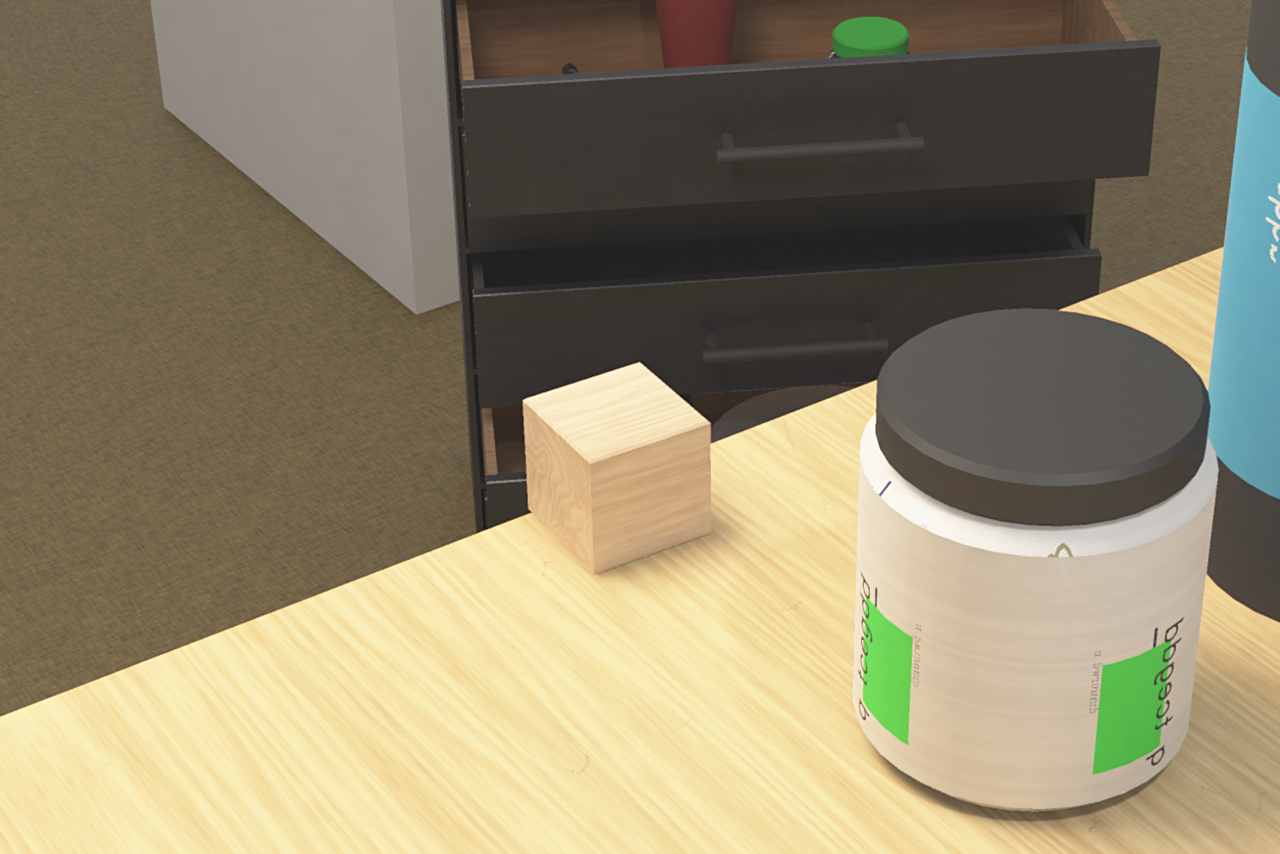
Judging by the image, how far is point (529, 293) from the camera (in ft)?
6.825

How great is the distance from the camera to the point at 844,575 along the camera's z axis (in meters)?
0.766

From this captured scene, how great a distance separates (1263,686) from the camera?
0.718 m

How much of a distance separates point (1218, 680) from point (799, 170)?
1234 mm

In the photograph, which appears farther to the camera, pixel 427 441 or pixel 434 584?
pixel 427 441

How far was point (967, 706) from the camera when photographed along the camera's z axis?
0.657m

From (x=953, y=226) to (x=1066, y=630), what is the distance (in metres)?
1.749

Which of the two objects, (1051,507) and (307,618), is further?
(307,618)

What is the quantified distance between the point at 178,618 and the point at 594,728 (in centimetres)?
163.8

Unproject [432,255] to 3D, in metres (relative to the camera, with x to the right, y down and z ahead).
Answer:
(-0.213, -0.176, 2.707)

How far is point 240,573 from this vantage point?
2.353 meters

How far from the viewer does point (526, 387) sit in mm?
2126

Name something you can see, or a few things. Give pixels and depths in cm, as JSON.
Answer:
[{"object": "jar", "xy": [1032, 557], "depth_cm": 62.7}]

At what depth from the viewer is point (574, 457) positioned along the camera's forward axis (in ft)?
2.477

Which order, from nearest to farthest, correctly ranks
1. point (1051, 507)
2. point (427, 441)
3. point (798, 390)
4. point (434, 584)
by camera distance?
point (1051, 507) < point (434, 584) < point (798, 390) < point (427, 441)

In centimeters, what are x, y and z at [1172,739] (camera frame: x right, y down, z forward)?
(13.7, 8.1, 67.9)

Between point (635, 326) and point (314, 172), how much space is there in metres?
0.833

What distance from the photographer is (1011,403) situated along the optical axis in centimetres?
64.8
